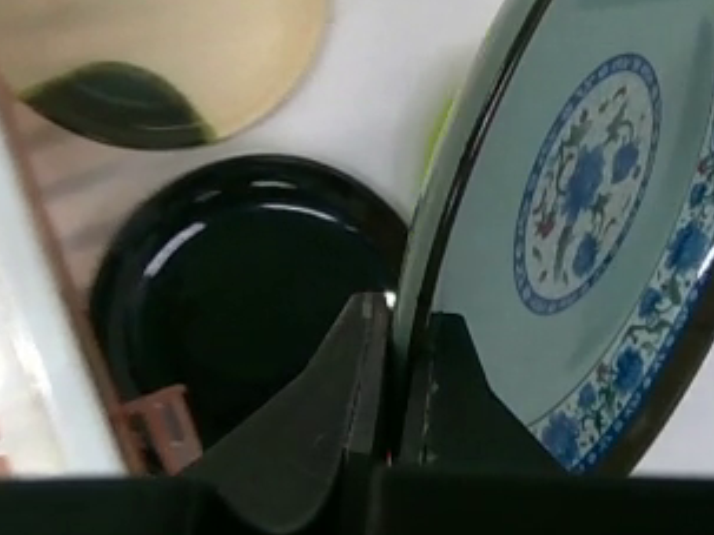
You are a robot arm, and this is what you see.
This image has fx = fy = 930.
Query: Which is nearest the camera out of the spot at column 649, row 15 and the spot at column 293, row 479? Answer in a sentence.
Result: Between the spot at column 649, row 15 and the spot at column 293, row 479, the lens is nearest to the spot at column 293, row 479.
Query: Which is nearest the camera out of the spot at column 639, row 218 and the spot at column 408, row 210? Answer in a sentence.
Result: Between the spot at column 639, row 218 and the spot at column 408, row 210, the lens is nearest to the spot at column 639, row 218.
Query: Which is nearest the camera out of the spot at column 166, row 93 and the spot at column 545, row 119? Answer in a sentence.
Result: Between the spot at column 166, row 93 and the spot at column 545, row 119, the lens is nearest to the spot at column 545, row 119.
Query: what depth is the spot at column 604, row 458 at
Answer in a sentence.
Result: From the lens, the spot at column 604, row 458 is about 211 millimeters away.
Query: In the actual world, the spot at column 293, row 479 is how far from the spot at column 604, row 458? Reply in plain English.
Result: Straight-line distance, the spot at column 293, row 479 to the spot at column 604, row 458: 148 millimeters.
